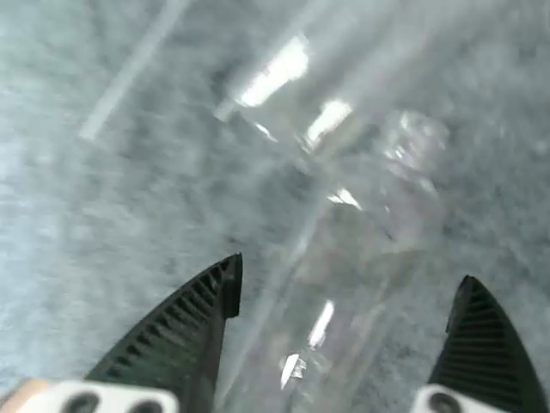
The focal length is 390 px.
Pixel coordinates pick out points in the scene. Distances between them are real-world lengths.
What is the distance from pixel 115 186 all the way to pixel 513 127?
0.525 feet

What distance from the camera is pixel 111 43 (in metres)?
0.175

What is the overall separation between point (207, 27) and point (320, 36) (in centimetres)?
4.8

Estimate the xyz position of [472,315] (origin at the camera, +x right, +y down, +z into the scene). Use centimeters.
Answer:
(4.8, 2.8, 9.9)

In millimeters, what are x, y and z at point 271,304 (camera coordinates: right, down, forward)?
(-5, 39, 156)

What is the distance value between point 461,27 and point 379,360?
12.1 centimetres

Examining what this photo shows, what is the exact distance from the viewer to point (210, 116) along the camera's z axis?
0.528 ft

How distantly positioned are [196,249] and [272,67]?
0.081 metres

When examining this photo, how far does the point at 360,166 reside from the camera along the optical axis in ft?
0.472

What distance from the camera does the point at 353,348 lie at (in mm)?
147

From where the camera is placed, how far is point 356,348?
147 mm

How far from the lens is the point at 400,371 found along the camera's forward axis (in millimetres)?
142

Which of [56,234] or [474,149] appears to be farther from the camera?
[56,234]

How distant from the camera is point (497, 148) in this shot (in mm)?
130

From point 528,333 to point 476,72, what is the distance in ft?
0.292

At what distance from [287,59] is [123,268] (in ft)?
0.379

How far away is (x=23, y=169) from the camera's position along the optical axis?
7.55 inches

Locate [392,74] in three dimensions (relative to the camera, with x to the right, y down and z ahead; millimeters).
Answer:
(39, -48, 139)

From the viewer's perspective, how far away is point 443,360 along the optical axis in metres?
0.085

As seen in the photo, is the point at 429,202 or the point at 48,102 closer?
the point at 429,202

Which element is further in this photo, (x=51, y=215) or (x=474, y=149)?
(x=51, y=215)
